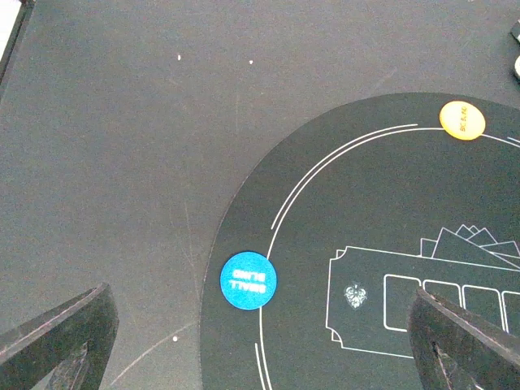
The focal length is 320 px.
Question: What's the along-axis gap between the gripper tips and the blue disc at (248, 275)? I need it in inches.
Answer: Around 5.8 inches.

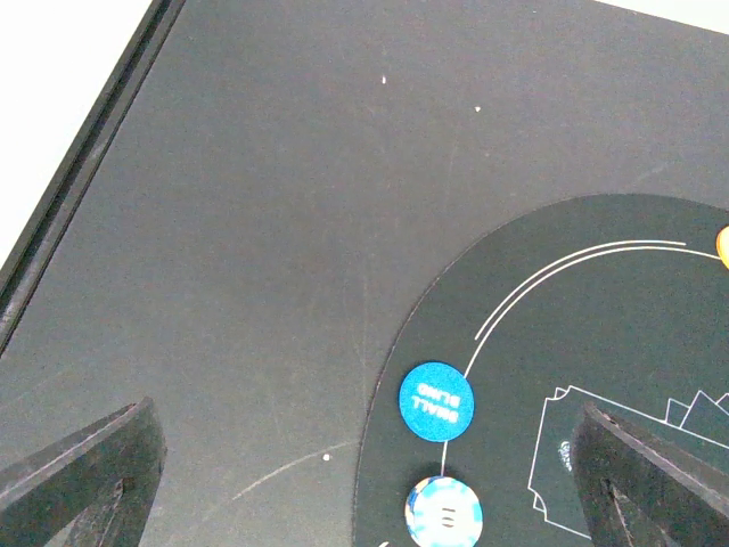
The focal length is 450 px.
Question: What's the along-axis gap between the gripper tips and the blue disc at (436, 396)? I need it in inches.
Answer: Around 5.8 inches.

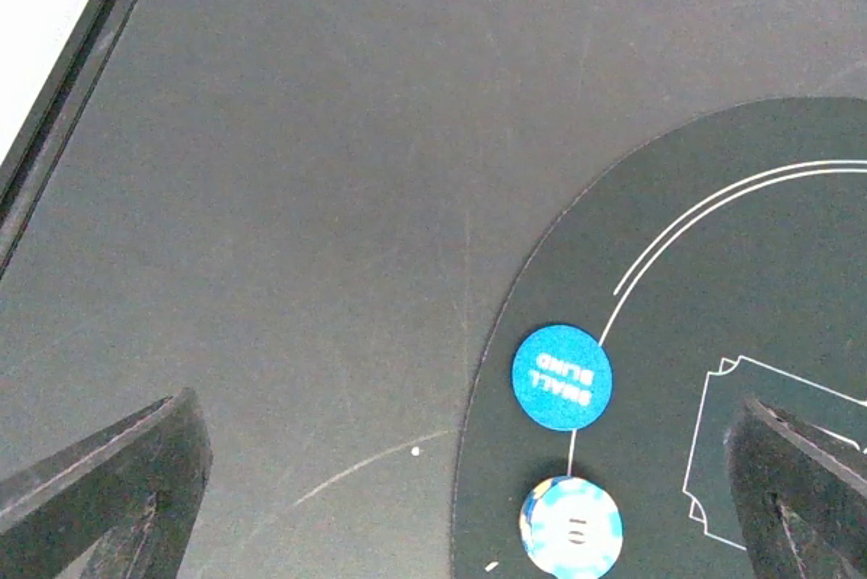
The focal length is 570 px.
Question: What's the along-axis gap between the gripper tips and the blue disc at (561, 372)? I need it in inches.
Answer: Around 5.5 inches.

